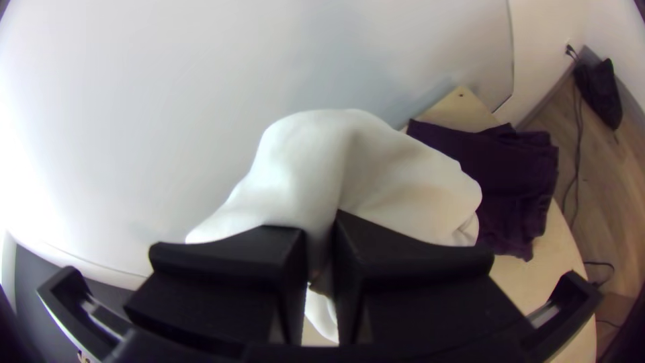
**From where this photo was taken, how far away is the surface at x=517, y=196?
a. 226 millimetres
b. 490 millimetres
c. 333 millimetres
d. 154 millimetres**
a

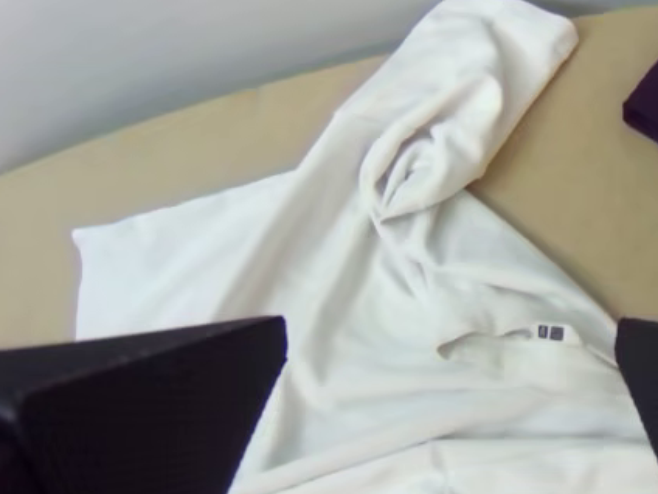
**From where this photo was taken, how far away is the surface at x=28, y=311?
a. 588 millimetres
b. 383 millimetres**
a

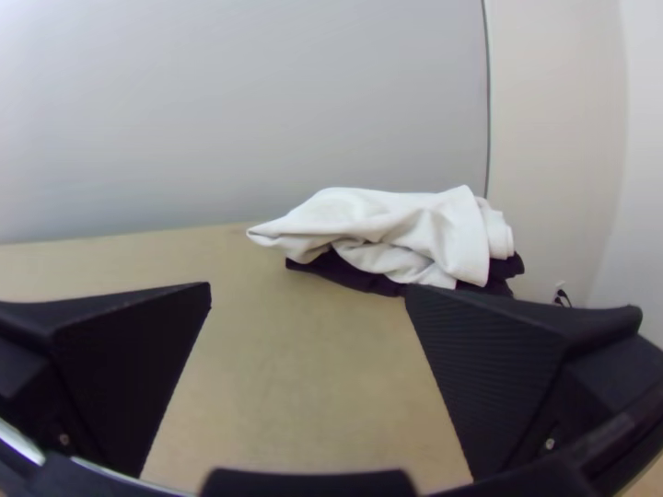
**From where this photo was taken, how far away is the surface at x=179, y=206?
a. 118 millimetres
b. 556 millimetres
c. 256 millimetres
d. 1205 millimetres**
b

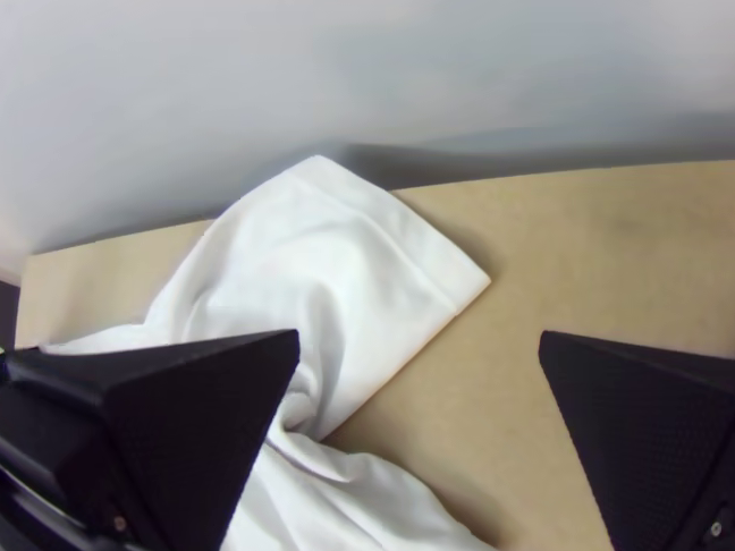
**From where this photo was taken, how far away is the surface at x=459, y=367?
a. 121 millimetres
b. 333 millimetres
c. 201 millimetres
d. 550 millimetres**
c

